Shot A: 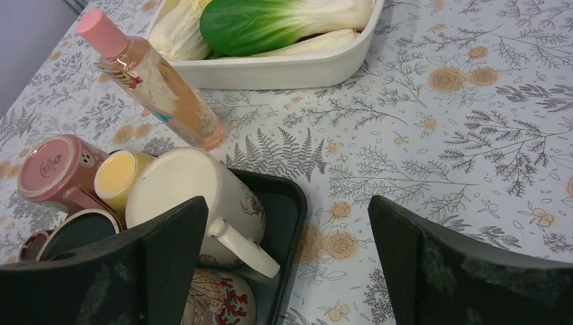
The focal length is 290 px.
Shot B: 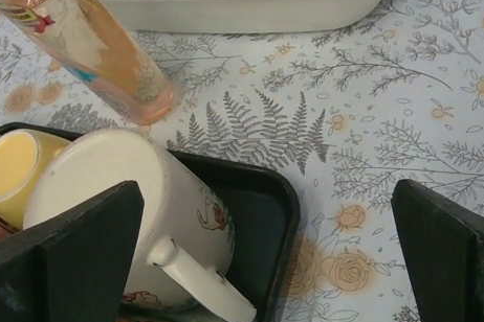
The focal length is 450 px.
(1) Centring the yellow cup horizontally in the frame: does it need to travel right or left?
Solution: right
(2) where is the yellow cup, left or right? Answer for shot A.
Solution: left
